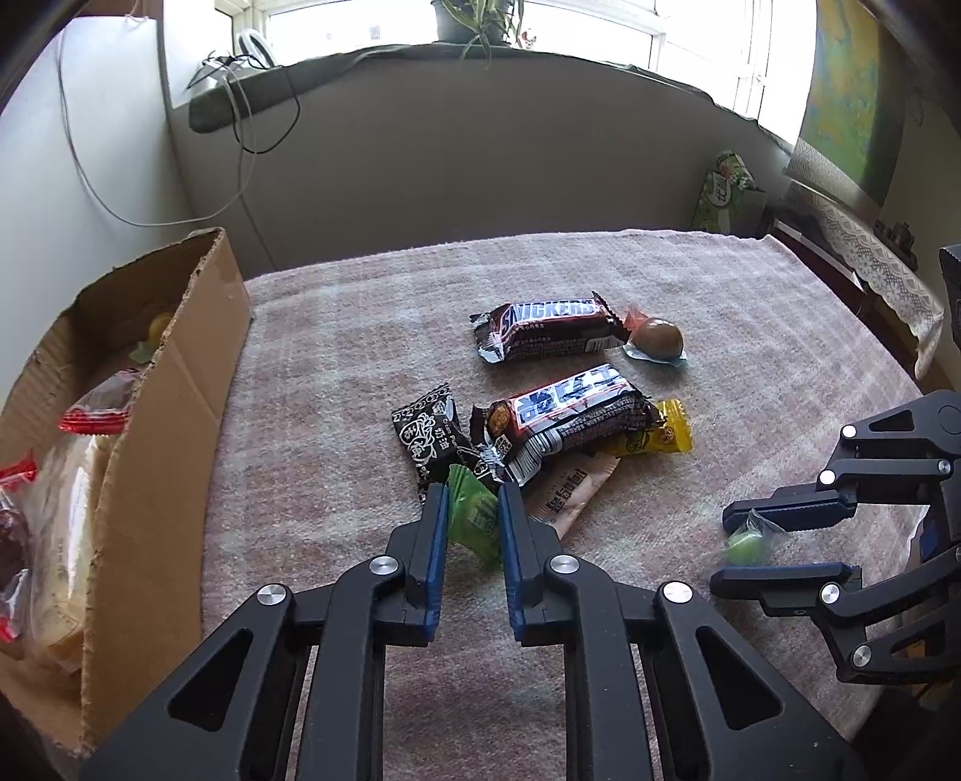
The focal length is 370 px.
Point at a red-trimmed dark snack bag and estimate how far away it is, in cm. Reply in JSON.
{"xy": [532, 329], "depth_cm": 17.2}
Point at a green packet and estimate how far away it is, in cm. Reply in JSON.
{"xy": [472, 516], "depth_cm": 11.3}
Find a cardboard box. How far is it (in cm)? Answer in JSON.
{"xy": [165, 476], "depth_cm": 9.3}
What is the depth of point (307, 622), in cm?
6.1
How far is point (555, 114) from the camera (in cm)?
51.4
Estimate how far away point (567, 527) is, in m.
0.124
